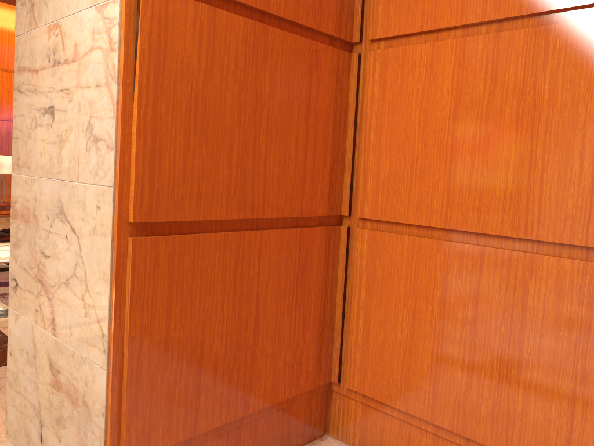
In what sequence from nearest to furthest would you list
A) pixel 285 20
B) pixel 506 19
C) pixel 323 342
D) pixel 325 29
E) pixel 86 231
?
pixel 86 231, pixel 506 19, pixel 285 20, pixel 325 29, pixel 323 342

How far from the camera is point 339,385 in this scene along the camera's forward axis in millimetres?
2459

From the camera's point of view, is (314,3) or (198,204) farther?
(314,3)

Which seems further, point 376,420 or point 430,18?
point 376,420

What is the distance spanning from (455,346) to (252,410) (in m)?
0.86

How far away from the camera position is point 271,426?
225 cm

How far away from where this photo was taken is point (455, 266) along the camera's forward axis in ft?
6.67

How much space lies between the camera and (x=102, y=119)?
1.68 meters

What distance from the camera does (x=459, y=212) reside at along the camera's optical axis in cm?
202

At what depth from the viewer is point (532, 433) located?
1.83 meters

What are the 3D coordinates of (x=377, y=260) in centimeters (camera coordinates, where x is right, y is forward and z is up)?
(36, 228, -26)

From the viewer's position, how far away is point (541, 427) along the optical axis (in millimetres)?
1810

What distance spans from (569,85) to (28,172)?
209 cm

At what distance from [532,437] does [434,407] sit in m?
0.38

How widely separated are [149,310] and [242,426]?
74 cm

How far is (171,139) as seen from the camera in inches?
67.8

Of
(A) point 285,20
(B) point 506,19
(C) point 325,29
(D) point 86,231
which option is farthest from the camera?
(C) point 325,29

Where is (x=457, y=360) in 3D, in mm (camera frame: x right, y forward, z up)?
(634, 2025, -621)

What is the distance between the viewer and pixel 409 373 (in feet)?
7.13

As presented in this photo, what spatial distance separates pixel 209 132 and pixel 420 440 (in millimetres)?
1544

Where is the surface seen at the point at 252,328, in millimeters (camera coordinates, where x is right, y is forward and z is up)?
(-178, 2064, -508)

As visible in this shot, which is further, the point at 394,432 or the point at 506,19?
the point at 394,432

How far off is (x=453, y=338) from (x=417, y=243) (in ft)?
1.31
